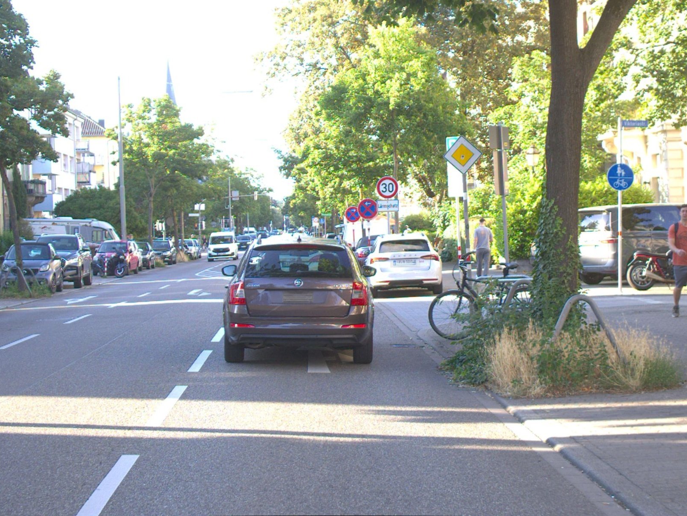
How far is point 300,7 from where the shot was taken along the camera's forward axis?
6452 centimetres

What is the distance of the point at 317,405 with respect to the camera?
42.5 feet

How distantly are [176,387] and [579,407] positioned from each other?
13.3 feet

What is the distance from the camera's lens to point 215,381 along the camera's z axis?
49.1 ft

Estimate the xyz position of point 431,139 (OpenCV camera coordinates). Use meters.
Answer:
(2.32, -3.10, 38.69)

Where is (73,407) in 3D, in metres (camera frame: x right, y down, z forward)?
(-2.32, 1.27, 12.63)

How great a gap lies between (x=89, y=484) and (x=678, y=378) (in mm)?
6526

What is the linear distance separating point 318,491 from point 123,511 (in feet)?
4.02

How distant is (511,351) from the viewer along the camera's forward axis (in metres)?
14.2

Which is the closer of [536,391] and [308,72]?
[536,391]

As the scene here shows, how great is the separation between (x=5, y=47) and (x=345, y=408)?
17.5 meters

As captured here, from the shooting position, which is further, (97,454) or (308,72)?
(308,72)

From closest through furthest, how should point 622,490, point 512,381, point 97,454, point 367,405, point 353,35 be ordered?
1. point 622,490
2. point 97,454
3. point 367,405
4. point 512,381
5. point 353,35

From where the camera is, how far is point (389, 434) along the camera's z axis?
11.3 metres

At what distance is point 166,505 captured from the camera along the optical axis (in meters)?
8.24

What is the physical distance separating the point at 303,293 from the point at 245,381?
53.7 inches

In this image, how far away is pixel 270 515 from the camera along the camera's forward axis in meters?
7.93

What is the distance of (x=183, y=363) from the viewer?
17064 mm

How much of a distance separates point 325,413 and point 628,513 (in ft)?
15.6

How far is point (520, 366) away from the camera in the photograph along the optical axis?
1395 cm

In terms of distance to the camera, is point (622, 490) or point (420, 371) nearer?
point (622, 490)

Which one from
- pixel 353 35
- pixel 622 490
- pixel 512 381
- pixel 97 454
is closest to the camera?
pixel 622 490

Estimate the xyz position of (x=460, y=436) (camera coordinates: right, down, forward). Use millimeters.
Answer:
(900, 1353, 11275)
